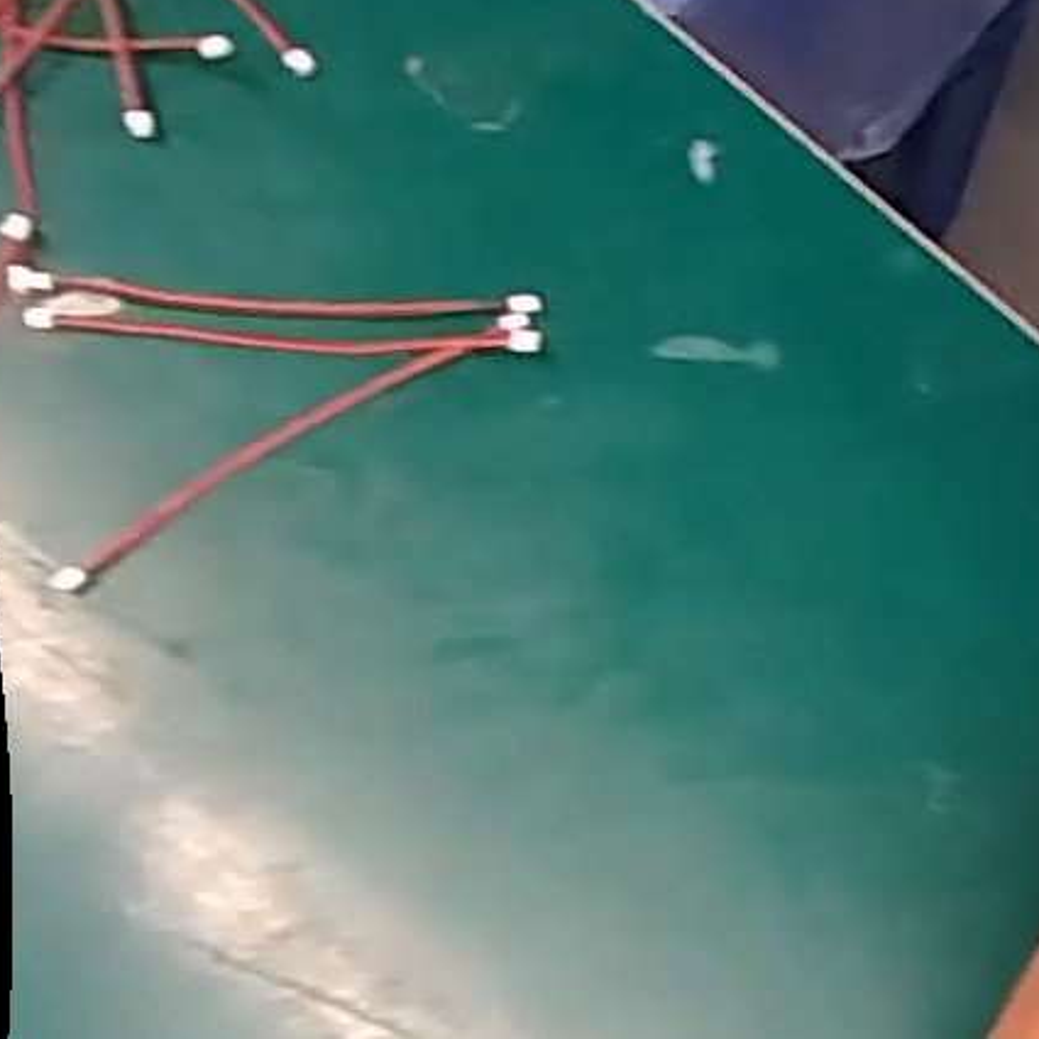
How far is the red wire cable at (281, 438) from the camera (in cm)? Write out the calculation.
Edge pixels: (50, 579), (535, 327)
Physical span ≈ 11.2 cm
Span in the image = √((535 - 50)² + (579 - 327)²) = 547 px
Focal length ≈ 1560 px
Distance = focal length × physical span / span in the image = 1560 × 11.2 / 547 = 31.9 cm
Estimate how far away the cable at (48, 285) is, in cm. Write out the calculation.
Edge pixels: (6, 282), (539, 312)
Physical span ≈ 11.4 cm
Span in the image = √((539 - 6)² + (312 - 282)²) = 534 px
Distance = focal length × physical span / span in the image = 1560 × 11.4 / 534 = 33.3 cm
